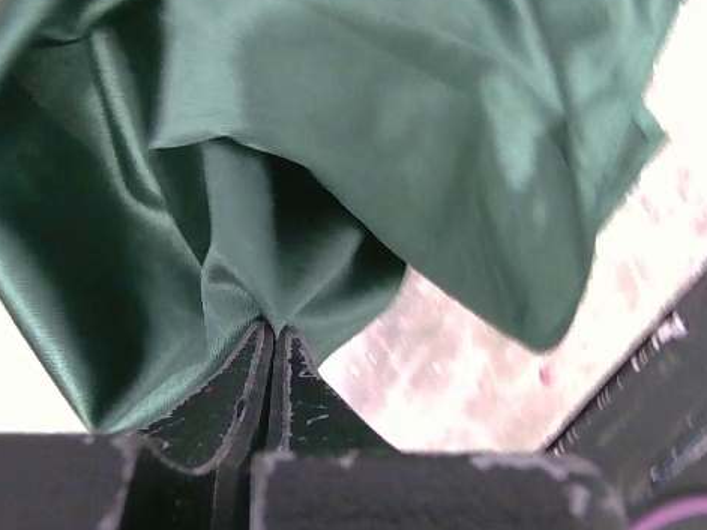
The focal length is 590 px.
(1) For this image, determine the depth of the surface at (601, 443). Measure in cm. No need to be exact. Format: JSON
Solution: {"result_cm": 34}
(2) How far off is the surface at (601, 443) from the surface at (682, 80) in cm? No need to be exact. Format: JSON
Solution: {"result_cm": 19}
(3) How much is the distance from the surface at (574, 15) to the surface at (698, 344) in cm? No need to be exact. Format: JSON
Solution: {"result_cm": 19}
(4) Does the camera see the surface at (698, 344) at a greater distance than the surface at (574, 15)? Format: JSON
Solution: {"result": true}
